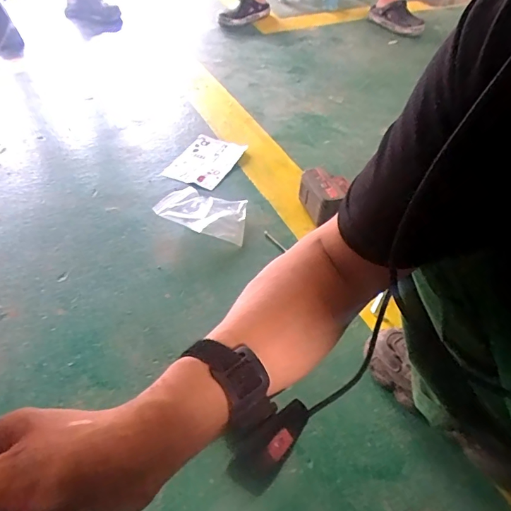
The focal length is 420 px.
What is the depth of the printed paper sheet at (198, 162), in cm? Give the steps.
Edge pixels: (160, 174), (247, 146)
True span ≈ 21.7 cm
Span in pixels = √((247 − 160)² + (174 − 146)²) = 91 px
Distance from the camera = focal length × true span ÷ span in pixels = 420 × 21.7 ÷ 91 = 100.2 cm
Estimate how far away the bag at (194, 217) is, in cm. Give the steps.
Edge pixels: (152, 208), (243, 240)
True span ≈ 19.5 cm
Span in pixels = √((243 − 152)² + (240 − 208)²) = 96 px
Distance from the camera = focal length × true span ÷ span in pixels = 420 × 19.5 ÷ 96 = 85.3 cm
